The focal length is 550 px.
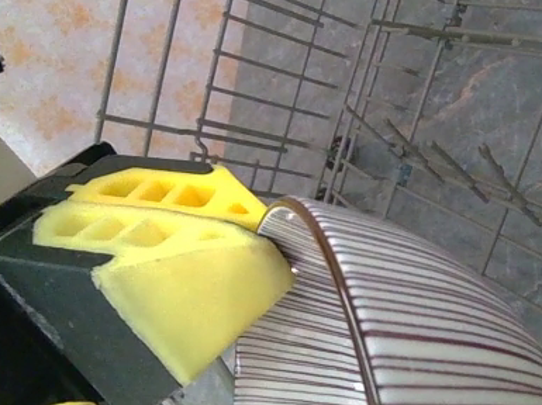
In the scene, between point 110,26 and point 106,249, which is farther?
point 110,26

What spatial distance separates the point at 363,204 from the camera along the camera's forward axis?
0.516 metres

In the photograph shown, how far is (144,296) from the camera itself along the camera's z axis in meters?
0.122

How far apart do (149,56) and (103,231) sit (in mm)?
746

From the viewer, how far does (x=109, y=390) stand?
147 millimetres

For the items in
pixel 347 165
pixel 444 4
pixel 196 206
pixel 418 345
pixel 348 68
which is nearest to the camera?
pixel 418 345

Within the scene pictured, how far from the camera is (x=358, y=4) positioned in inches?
22.59

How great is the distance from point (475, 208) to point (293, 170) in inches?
10.67

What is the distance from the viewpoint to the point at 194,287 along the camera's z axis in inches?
4.86

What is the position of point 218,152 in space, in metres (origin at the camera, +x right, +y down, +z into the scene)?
(-0.075, -0.073, 0.833)

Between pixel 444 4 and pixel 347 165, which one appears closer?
pixel 444 4

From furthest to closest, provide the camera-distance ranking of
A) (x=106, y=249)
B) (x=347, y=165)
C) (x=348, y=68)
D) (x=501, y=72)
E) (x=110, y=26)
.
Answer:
(x=110, y=26) > (x=348, y=68) > (x=347, y=165) > (x=501, y=72) > (x=106, y=249)

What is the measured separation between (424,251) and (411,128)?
1.229ft

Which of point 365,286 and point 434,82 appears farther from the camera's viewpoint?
point 434,82

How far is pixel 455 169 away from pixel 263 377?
11.50 inches

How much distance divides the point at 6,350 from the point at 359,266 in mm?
112

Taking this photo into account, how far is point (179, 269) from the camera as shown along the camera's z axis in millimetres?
122

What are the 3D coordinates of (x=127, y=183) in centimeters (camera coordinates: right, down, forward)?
(-4.0, -0.5, 16.1)

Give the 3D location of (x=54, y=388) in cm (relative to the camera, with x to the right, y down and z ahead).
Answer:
(-6.2, 5.4, 16.6)

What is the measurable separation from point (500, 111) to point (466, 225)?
3.49 inches

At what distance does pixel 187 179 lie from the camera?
15.4 centimetres

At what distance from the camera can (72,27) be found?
2.582 ft

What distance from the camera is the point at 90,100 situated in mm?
807
